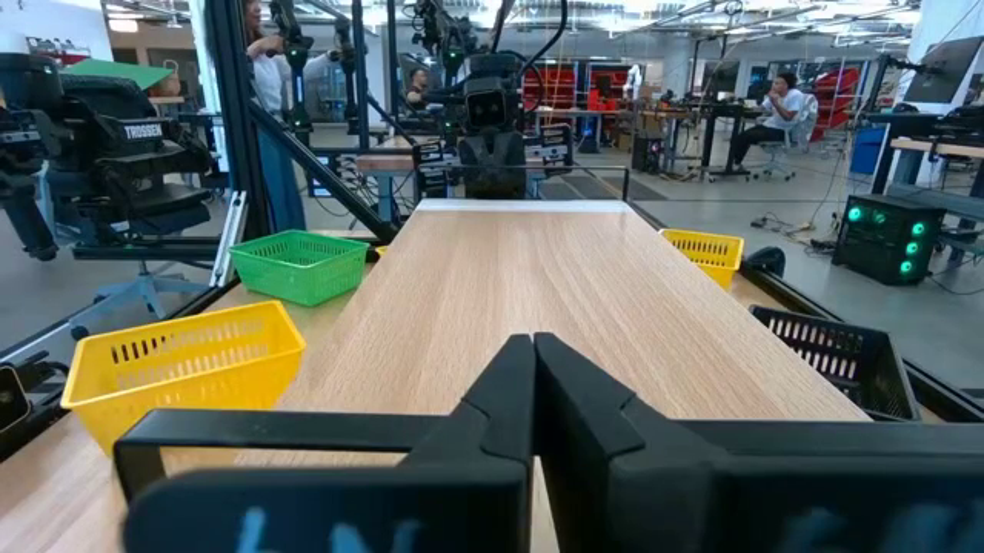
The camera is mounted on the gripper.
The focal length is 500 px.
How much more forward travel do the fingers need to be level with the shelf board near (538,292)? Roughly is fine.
14 cm.

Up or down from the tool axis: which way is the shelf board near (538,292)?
Down.

